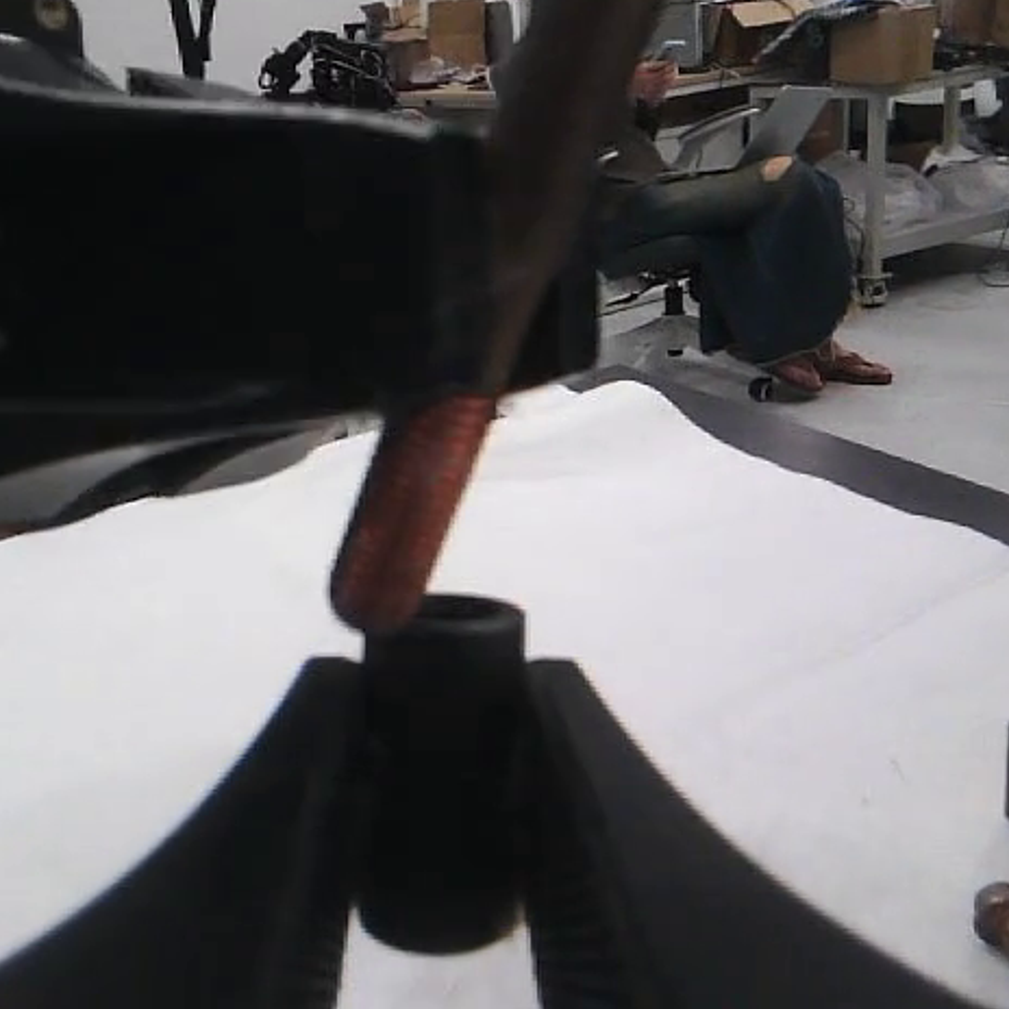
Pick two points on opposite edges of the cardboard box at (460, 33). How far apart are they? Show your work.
Actual size ≈ 25.0 cm
Endpoints: (429, 33), (483, 33)
Size in pixels = 483 - 429 = 54 px
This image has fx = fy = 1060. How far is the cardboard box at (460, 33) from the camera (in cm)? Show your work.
Depth = focal length * actual size / size in pixels = 1060 * 25.0 / 54 = 490.7 cm
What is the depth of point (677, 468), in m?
0.67
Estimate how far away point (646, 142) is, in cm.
293.6
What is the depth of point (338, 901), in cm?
9.5
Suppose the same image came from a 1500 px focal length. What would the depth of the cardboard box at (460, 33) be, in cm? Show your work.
Depth = focal length * actual size / size in pixels = 1500 * 25.0 / 54 = 694.4 cm
